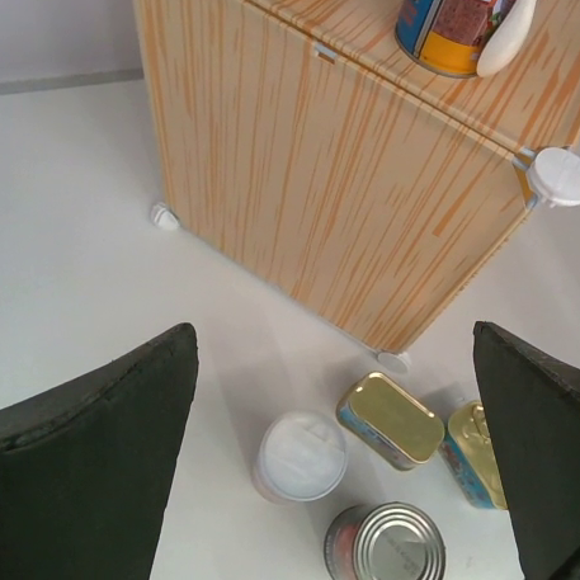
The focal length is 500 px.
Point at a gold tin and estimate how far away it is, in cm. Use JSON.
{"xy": [378, 411], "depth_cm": 46.8}
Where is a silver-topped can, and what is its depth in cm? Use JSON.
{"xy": [390, 541], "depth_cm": 36.9}
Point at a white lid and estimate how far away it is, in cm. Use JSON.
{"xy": [561, 179], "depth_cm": 26.3}
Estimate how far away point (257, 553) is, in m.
0.436
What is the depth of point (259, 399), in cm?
49.7
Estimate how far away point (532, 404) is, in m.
0.104
